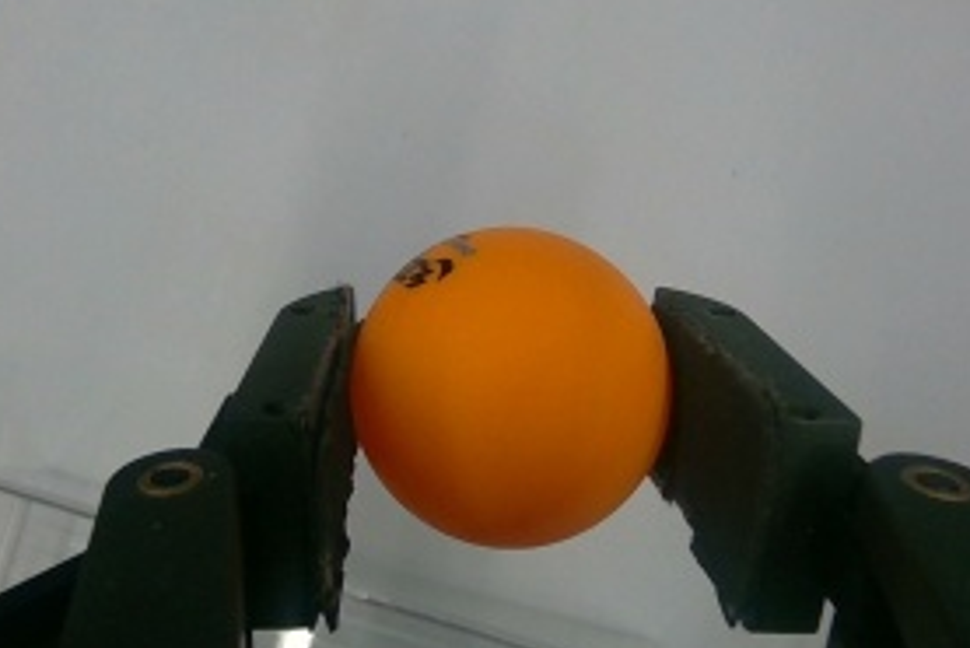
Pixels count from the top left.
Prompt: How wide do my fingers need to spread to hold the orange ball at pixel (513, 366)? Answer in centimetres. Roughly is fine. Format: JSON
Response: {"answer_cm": 3}

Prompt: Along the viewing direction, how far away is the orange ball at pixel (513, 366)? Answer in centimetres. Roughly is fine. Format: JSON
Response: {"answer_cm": 7}

